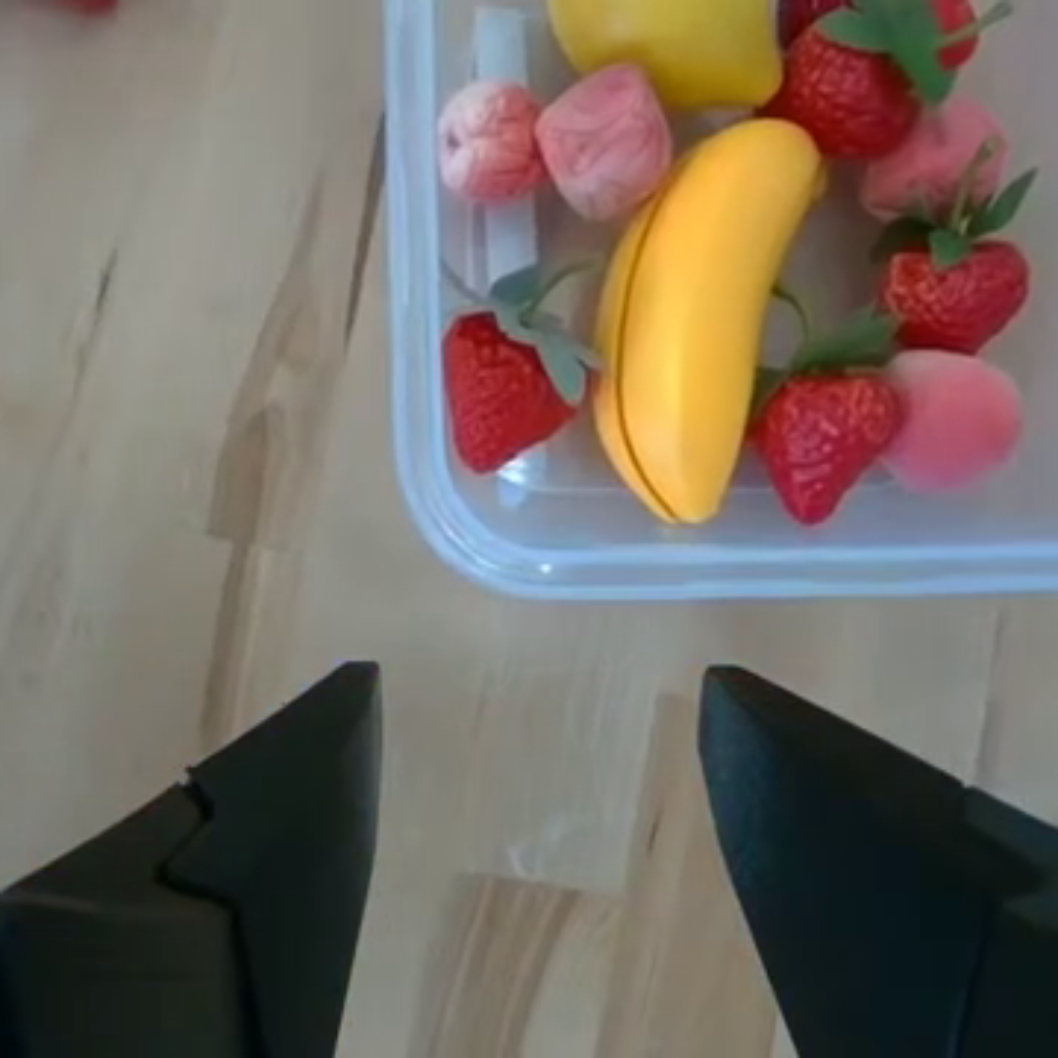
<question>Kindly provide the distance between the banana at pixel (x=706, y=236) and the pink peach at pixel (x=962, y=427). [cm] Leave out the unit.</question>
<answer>7.3</answer>
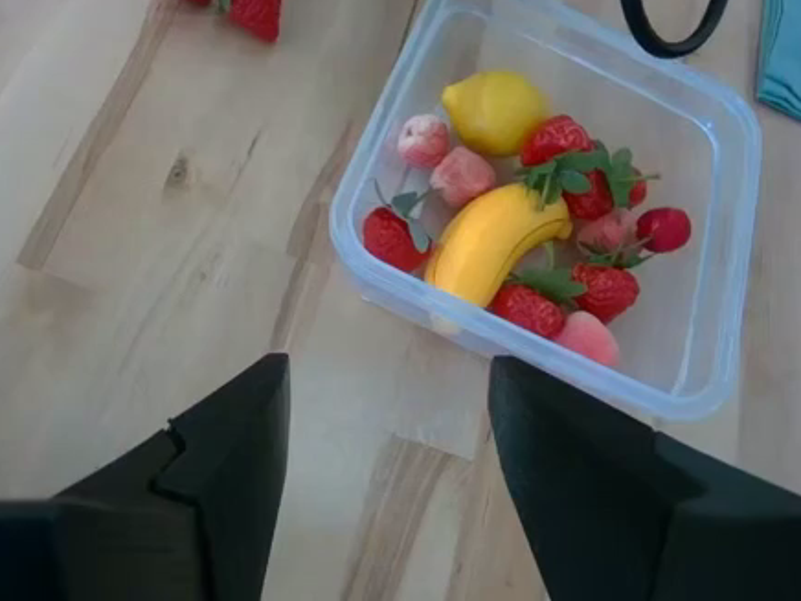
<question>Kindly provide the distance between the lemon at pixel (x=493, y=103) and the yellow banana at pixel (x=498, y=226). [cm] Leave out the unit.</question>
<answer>6.5</answer>
